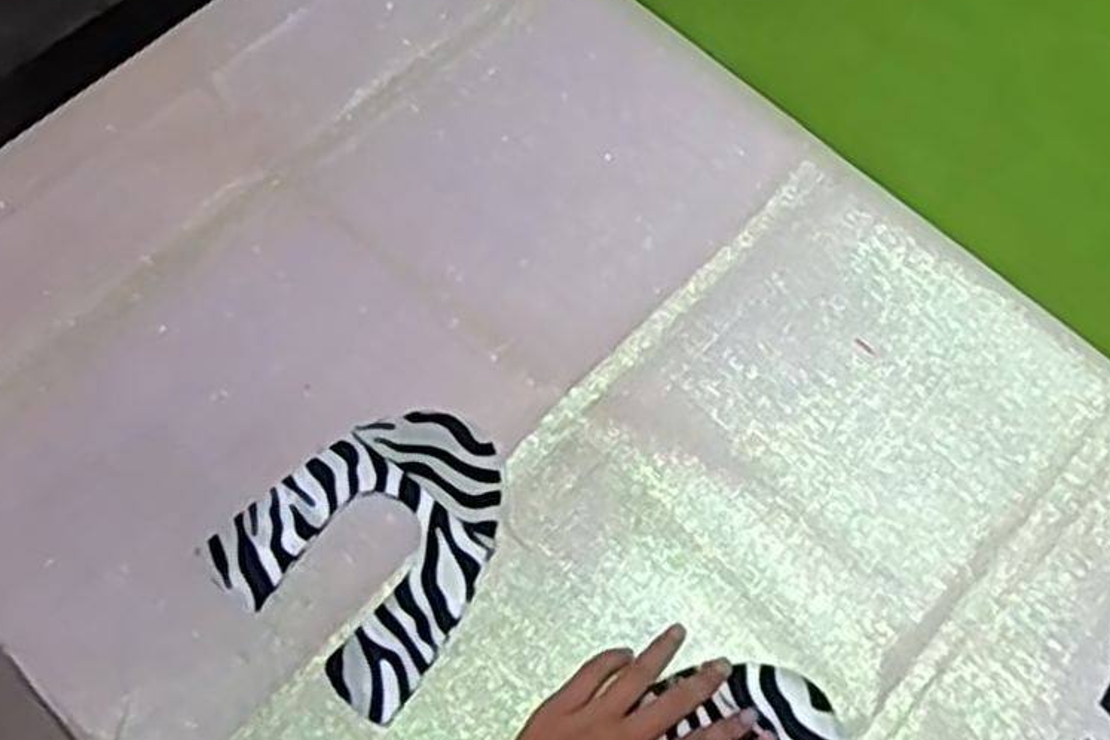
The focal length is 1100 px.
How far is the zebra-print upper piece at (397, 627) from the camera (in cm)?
66.6
